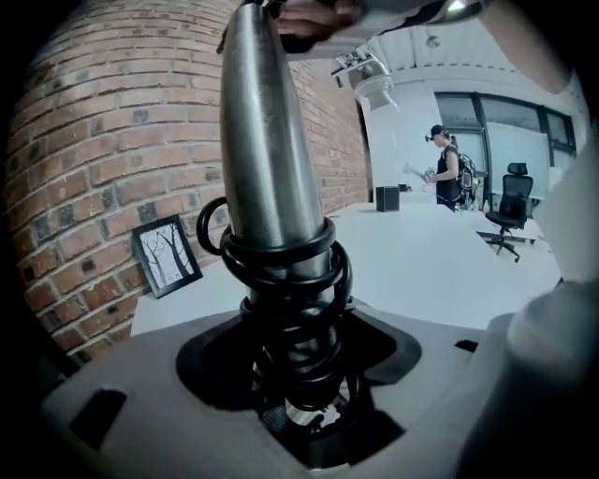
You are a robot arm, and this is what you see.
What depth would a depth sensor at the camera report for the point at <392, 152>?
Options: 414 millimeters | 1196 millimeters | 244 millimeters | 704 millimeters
1196 millimeters
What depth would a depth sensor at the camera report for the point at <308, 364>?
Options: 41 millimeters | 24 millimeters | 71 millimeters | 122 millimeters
71 millimeters
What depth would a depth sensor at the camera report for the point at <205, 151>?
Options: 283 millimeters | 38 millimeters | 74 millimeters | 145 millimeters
283 millimeters
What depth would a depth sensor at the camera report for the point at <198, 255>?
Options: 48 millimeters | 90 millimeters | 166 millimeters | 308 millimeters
308 millimeters
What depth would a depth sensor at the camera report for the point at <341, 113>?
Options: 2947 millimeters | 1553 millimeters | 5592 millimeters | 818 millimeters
818 millimeters
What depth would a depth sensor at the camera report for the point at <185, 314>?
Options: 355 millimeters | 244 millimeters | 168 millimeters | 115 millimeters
168 millimeters
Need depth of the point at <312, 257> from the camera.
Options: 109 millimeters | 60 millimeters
60 millimeters
